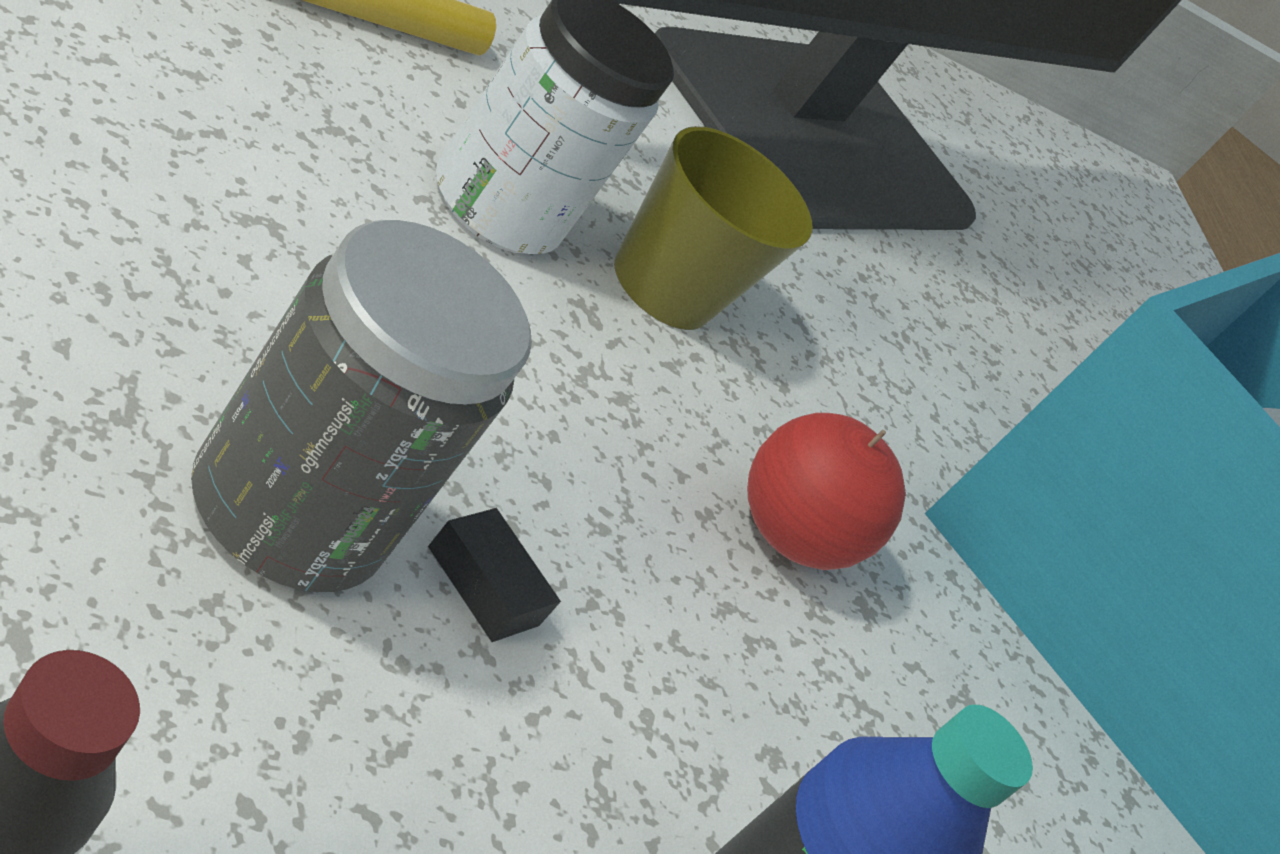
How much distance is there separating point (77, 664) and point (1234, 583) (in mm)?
573

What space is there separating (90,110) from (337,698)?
0.301 meters

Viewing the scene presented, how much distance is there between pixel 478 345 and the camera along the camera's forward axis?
0.598 meters

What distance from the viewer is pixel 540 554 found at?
740 millimetres

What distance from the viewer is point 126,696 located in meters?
0.446

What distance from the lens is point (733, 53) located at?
1145mm

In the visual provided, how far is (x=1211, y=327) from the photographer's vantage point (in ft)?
3.166

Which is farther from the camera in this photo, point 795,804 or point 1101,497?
point 1101,497

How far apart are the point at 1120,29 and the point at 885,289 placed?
33.1cm

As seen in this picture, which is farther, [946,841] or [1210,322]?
[1210,322]

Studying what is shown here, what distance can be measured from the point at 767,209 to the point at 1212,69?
2.169 feet

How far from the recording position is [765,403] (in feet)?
2.994

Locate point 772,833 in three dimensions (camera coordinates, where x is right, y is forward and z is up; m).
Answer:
(0.044, 0.590, -0.136)

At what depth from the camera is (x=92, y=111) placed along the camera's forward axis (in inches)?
30.19

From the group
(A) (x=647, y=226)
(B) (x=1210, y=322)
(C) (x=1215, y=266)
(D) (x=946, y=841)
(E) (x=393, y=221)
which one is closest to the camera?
(D) (x=946, y=841)

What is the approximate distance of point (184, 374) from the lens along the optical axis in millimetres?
693

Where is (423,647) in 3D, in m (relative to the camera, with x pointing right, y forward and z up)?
(-0.082, 0.669, -0.083)
